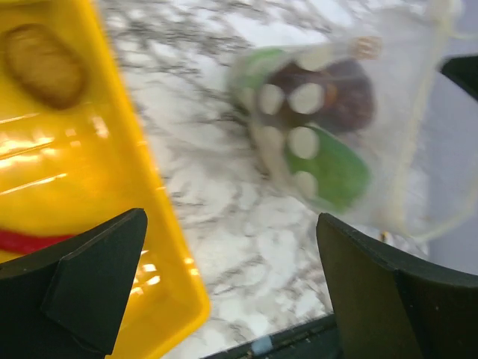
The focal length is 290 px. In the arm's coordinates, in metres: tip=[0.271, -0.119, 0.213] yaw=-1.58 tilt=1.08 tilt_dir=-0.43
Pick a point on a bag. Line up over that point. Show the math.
Bag: at (347, 138)
Spot straight below the gripper: (122, 210)
Error right in the picture ≈ 0.139 m
Error up in the picture ≈ 0.063 m
Picture right, in the arm's axes = (cos(yaw), sin(yaw)) = (cos(-1.58), sin(-1.58)) = (-0.009, -1.000)
Picture up, in the arm's axes = (-sin(yaw), cos(yaw)) = (1.000, -0.009)
Move = error right × picture right + error up × picture up = 0.139 × (-0.009, -1.000) + 0.063 × (1.000, -0.009) = (0.062, -0.140) m
Goal = tip + move = (0.271, -0.119) + (0.062, -0.140) = (0.333, -0.259) m
Distance to move = √(0.062² + (-0.140)²) = 0.153 m
Lined up before moving (within 0.02 m)? 0.153 ≥ 0.02, so no
